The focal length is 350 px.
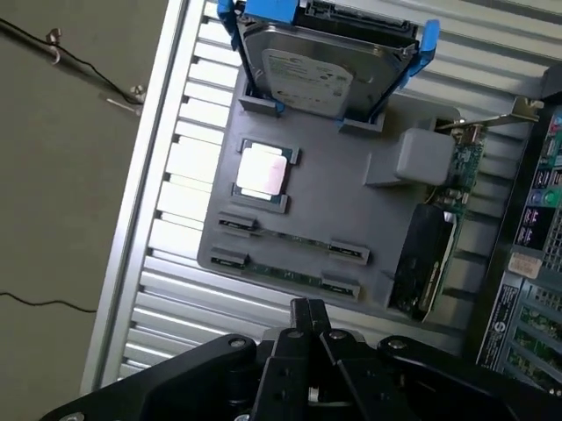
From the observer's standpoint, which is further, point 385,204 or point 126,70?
point 126,70

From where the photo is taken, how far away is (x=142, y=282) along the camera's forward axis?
1.162 ft

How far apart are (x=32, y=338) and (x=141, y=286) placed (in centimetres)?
132.4

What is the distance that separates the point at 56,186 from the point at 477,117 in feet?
4.523

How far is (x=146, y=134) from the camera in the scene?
1.133 ft

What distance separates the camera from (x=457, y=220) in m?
0.260

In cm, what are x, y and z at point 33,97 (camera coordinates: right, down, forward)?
(-90.2, -42.8, 125.0)

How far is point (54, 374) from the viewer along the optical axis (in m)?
1.320

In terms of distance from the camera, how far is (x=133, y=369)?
0.360 meters

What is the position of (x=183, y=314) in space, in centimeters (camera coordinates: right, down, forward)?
(-10.0, 10.3, 35.4)

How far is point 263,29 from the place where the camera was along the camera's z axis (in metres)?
0.191

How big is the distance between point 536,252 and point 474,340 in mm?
104

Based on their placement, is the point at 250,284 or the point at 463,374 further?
the point at 250,284

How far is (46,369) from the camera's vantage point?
132.1cm

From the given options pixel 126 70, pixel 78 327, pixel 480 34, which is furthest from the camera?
pixel 78 327

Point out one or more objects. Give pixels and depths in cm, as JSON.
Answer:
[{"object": "hard drive", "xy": [307, 74], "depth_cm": 23.5}, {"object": "metal bracket", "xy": [522, 110], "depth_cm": 20.9}, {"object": "grey holder tray", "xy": [351, 211], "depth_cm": 33.3}, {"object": "square silver processor chip", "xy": [262, 171], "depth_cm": 32.2}]

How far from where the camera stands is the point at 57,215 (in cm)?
127.0

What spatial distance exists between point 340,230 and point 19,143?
1.411 m
